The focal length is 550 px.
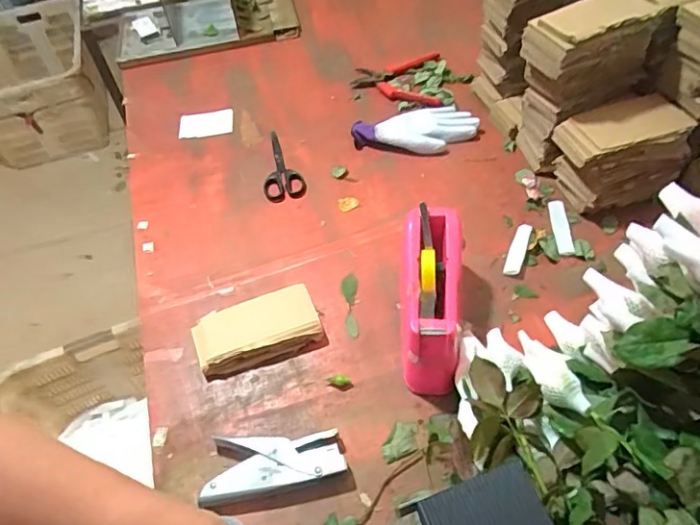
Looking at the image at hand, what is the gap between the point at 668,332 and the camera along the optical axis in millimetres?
396

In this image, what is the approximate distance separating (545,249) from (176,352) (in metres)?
0.508

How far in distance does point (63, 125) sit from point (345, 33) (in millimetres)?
1296

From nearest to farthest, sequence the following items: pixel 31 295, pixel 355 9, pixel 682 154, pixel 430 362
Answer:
1. pixel 430 362
2. pixel 682 154
3. pixel 355 9
4. pixel 31 295

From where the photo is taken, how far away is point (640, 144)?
71.3 centimetres

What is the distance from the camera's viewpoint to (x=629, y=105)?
777mm

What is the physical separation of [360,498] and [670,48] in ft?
2.337

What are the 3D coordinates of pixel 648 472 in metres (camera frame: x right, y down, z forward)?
(0.240, 0.169, 0.441)

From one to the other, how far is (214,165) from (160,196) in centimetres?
10.5

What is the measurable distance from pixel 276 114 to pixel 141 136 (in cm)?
24.5

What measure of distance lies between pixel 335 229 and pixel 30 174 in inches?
70.19

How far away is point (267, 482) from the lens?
57.1 cm

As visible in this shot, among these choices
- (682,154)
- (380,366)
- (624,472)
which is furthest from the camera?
(682,154)

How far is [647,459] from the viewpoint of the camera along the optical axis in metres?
0.442

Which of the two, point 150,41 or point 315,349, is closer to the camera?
point 315,349

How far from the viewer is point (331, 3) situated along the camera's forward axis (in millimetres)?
1228

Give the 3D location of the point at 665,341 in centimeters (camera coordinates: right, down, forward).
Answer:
(23.0, 5.8, 39.9)

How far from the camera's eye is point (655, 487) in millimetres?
439

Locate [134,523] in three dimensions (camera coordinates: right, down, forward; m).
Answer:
(-0.127, 0.153, 0.323)

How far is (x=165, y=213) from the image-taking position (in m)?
0.857

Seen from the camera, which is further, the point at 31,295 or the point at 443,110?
the point at 31,295

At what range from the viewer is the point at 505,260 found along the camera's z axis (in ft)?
2.447

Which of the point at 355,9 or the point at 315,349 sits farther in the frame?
the point at 355,9
